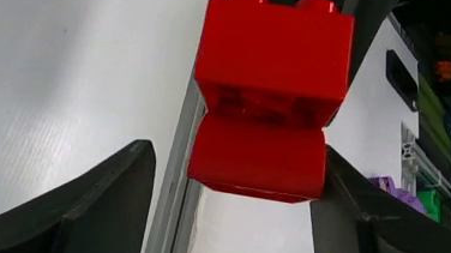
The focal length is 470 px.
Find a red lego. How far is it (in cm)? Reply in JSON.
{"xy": [274, 61], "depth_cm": 10.0}
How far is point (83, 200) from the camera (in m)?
0.094
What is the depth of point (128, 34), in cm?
42.9
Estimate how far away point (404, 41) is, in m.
1.080
